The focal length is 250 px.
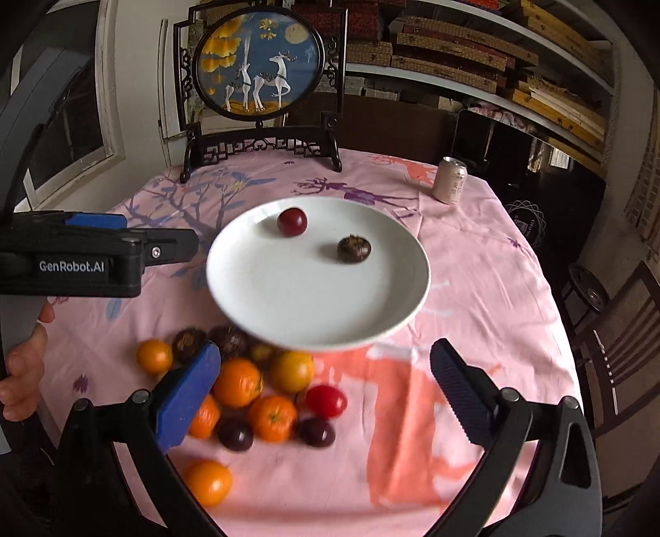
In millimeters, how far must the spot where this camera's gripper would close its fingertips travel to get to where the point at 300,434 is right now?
88

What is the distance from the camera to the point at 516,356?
0.21m

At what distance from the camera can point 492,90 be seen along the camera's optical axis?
0.78m

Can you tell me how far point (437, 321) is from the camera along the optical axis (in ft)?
0.84

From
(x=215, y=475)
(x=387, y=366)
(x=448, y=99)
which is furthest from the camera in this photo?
(x=448, y=99)

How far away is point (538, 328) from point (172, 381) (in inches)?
14.54

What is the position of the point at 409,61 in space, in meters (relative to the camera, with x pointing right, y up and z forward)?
(0.388, 0.973, 0.842)

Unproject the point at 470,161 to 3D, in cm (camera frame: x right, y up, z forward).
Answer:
(67.1, 50.4, 96.8)

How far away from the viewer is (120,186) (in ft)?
3.19

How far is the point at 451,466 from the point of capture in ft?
0.47

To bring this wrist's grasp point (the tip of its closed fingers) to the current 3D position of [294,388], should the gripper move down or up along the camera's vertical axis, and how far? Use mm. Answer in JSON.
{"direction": "down", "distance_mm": 56}

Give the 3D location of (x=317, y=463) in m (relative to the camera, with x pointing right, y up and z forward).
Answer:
(-0.007, -0.148, 0.153)

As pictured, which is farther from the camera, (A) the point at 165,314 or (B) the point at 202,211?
(B) the point at 202,211

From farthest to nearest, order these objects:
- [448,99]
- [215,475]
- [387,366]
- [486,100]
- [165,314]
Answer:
[448,99] > [486,100] > [165,314] > [387,366] > [215,475]

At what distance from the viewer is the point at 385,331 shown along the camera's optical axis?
21.0 centimetres

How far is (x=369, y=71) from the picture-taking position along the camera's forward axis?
0.94 m

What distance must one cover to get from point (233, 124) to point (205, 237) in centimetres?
121.3

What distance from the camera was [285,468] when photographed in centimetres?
14.7

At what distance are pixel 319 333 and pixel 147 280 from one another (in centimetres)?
24.0

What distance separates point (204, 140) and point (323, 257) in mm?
470

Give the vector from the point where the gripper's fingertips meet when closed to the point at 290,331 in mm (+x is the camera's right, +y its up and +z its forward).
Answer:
(-35, -22, 106)

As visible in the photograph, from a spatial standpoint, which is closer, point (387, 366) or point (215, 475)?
point (215, 475)

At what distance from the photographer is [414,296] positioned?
24.9cm

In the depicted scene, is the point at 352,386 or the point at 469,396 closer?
the point at 469,396

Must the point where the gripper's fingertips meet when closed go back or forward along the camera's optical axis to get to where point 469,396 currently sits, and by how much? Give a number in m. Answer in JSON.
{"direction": "back", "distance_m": 0.058}

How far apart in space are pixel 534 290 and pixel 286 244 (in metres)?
0.38

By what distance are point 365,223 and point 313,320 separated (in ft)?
0.58
